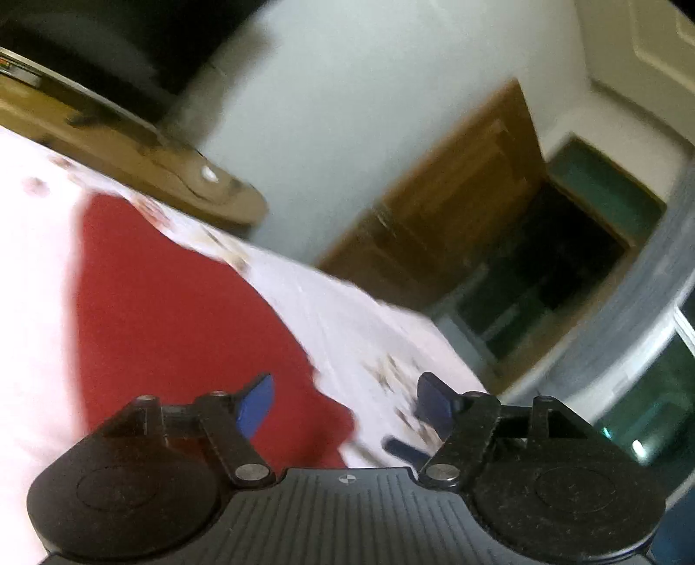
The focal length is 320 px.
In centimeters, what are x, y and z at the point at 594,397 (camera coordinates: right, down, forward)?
(143.5, 56.7, 144.5)

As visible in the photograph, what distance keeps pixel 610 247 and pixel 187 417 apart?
2.34 m

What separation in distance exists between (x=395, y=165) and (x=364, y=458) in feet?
4.53

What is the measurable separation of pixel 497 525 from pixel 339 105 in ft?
4.33

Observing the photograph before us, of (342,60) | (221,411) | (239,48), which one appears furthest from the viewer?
(342,60)

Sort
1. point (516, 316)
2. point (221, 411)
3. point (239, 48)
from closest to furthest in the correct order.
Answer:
1. point (221, 411)
2. point (239, 48)
3. point (516, 316)

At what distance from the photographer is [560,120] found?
1657 mm

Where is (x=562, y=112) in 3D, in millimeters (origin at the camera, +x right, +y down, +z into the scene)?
(1451, -1274, 1590)

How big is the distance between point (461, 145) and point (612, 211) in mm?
1164

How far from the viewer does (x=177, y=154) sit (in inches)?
32.97

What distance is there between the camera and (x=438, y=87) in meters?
1.20

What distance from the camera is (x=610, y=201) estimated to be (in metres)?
1.52

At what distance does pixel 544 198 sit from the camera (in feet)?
6.30

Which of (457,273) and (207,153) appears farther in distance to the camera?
(457,273)

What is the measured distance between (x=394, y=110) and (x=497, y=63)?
25.92 inches

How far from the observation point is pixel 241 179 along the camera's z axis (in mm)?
1151

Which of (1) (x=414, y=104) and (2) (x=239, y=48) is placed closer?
(2) (x=239, y=48)

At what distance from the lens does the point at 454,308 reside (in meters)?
3.47

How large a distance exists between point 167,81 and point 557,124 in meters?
2.28

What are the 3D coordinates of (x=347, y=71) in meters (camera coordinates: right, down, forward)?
(-0.005, -0.850, 1.003)

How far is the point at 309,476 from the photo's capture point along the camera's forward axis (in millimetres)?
60

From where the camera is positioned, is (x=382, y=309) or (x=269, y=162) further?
(x=269, y=162)

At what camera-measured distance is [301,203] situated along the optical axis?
136.3 cm
